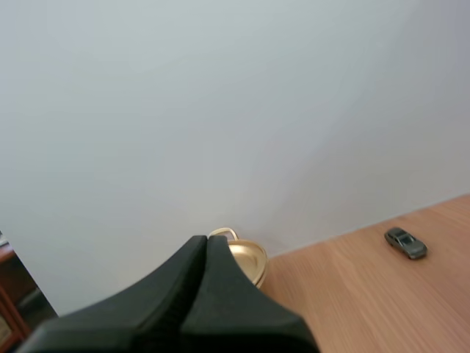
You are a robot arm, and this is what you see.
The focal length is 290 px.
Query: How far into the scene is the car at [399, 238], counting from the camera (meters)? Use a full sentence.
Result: The car at [399, 238] is at a depth of 0.394 m.
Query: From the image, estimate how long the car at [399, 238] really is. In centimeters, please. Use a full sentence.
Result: The actual length of the car at [399, 238] is close to 5.8 cm.
